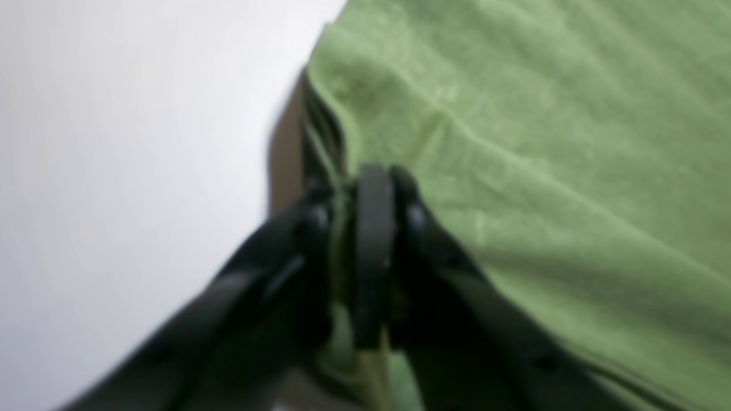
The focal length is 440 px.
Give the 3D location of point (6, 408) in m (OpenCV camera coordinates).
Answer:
(-0.088, 0.050, 0.102)

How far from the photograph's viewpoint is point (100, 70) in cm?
12.5

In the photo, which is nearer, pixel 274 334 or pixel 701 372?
pixel 274 334

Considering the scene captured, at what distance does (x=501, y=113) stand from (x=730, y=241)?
11.3cm

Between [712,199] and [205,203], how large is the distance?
0.195 m

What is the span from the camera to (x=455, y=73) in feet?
0.517

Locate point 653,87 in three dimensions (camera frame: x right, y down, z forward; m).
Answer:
(0.117, -0.048, 0.183)

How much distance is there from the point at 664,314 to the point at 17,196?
213mm

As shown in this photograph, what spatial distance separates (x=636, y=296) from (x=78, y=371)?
0.179 m

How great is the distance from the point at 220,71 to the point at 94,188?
5.0 centimetres

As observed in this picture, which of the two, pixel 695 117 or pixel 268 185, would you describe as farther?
pixel 695 117

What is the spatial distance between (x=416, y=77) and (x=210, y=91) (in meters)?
0.067

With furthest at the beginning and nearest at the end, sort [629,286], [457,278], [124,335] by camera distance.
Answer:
[629,286] → [124,335] → [457,278]

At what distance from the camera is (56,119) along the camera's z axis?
119 mm

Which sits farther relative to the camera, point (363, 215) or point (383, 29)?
point (383, 29)

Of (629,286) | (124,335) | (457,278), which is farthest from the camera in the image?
(629,286)

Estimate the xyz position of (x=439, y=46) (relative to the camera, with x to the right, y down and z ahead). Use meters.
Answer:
(0.026, -0.056, 0.158)

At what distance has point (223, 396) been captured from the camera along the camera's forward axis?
64 millimetres

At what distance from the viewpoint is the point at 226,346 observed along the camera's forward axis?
2.55 inches

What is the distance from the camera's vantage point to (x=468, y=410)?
7.3 cm

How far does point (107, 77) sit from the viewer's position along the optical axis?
0.125 m

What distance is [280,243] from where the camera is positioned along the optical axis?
89mm

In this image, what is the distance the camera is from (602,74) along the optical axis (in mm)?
176
